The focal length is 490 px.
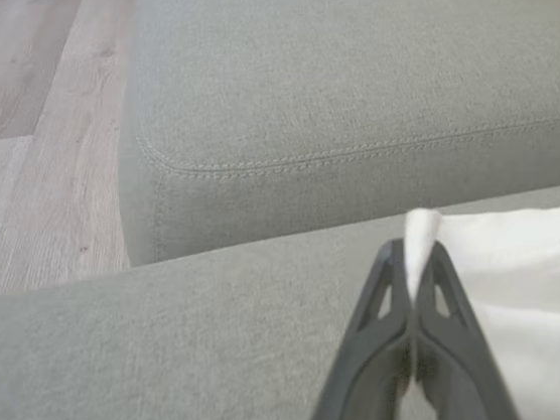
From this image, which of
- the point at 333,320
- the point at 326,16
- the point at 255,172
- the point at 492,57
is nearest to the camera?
the point at 333,320

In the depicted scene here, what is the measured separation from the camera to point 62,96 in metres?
1.178

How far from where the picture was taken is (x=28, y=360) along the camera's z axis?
0.248m

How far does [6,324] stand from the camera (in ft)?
0.889

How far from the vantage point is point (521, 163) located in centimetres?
40.3

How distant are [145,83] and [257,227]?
186 mm

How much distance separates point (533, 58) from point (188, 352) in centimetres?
40.5

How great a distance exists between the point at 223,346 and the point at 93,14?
1.490 meters

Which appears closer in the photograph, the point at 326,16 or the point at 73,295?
the point at 73,295

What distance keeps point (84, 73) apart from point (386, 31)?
0.959m

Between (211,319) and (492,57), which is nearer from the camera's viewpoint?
(211,319)

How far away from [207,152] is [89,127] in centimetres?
75.2

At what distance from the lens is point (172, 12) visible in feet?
1.886

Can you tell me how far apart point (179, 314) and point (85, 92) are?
104.3cm

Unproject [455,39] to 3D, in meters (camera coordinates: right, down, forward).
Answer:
(0.169, -0.168, 0.458)

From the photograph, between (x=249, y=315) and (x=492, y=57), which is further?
(x=492, y=57)

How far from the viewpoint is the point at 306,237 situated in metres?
0.308

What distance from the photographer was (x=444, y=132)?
1.310ft

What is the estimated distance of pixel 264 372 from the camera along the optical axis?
216 mm

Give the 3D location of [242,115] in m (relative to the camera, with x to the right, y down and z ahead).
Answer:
(-0.028, -0.076, 0.416)

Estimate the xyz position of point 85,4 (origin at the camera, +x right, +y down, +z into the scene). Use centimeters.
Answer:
(-54.0, -58.7, 157.0)

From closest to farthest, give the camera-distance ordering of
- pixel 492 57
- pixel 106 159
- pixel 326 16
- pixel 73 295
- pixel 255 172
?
1. pixel 73 295
2. pixel 255 172
3. pixel 492 57
4. pixel 326 16
5. pixel 106 159

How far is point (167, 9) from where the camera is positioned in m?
0.590
